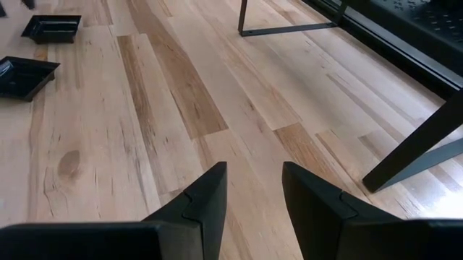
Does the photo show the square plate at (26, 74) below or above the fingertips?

above

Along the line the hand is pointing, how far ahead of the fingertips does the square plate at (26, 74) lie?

17.9 cm

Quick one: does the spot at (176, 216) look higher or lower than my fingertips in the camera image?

lower

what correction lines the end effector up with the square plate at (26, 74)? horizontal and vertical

25.6 cm left / 2.4 cm up

